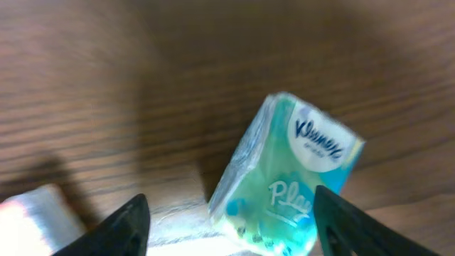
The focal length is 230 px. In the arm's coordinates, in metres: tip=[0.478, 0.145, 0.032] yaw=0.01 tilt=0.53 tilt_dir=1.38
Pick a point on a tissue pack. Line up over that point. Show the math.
Tissue pack: at (285, 177)
Going straight down, the gripper lands at: (222, 205)
Gap right in the image ≈ 0.027 m
Gap up in the image ≈ 0.013 m
Image right, in the arm's axes = (cos(yaw), sin(yaw)) = (cos(0.01), sin(0.01)) = (1.000, 0.010)
Image up, in the arm's axes = (-sin(yaw), cos(yaw)) = (-0.010, 1.000)
Move = gap right · image right + gap up · image up = 0.027 · (1.000, 0.010) + 0.013 · (-0.010, 1.000) = (0.027, 0.013) m
New position = tip + move = (0.478, 0.145) + (0.027, 0.013) = (0.505, 0.158) m
Length of the move = √(0.027² + 0.013²) = 0.030 m
Already lined up (within 0.02 m)? 0.030 ≥ 0.02, so no
